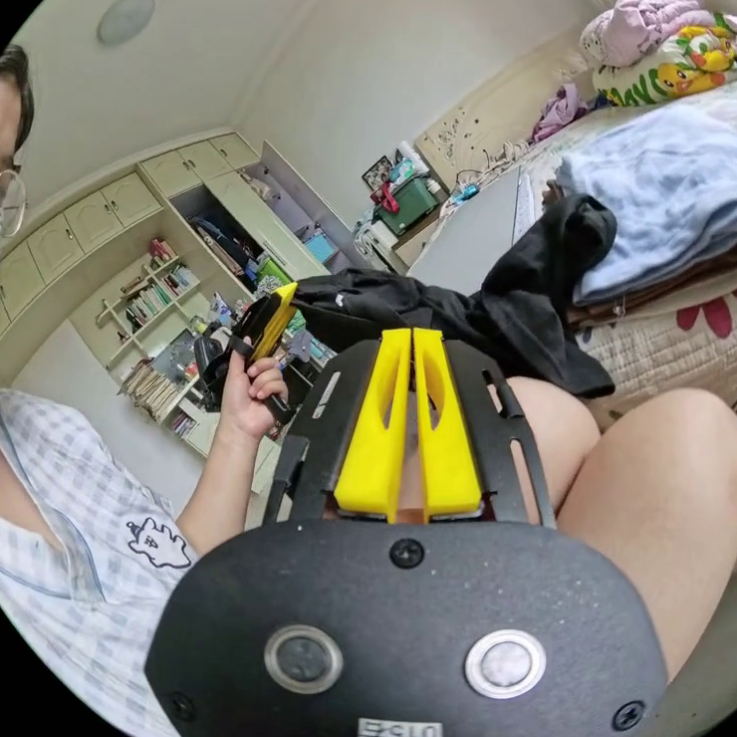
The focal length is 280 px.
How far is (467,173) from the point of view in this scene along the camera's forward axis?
1932 mm

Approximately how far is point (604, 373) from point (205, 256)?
10.638 ft

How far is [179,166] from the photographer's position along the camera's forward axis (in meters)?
2.307

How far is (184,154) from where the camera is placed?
7.672 ft

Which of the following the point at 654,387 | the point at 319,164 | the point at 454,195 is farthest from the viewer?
the point at 319,164

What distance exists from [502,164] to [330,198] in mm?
2133

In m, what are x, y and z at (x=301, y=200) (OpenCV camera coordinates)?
(-0.930, -2.127, 3.221)

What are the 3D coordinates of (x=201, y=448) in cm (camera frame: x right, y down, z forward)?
(-139.2, 68.1, 212.0)

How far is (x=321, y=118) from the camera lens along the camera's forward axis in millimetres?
2384

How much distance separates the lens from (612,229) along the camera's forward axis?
0.231 m

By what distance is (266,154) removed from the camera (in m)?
2.875

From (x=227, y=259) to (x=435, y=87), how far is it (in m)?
2.690

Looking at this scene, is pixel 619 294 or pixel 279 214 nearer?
pixel 619 294

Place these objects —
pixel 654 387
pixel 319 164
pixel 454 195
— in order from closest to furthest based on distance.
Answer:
pixel 654 387
pixel 454 195
pixel 319 164

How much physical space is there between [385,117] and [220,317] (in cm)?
271.9

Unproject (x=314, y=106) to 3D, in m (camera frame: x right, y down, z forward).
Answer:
(-0.730, -2.890, 2.301)

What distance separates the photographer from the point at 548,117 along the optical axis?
1.341 meters

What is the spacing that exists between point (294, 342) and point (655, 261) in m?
2.342

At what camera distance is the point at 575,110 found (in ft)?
3.727

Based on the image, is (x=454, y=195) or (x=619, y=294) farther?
(x=454, y=195)

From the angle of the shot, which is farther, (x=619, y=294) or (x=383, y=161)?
(x=383, y=161)

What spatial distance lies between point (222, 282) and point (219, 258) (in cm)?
25.0

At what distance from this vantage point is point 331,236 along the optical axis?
345.4 centimetres
